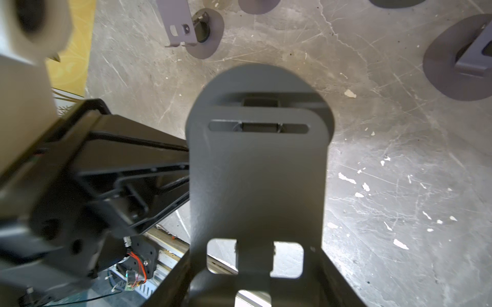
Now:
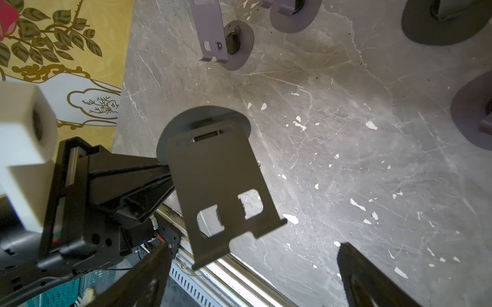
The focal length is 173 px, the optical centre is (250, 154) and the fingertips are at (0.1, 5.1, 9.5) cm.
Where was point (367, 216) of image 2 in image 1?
[358, 189]
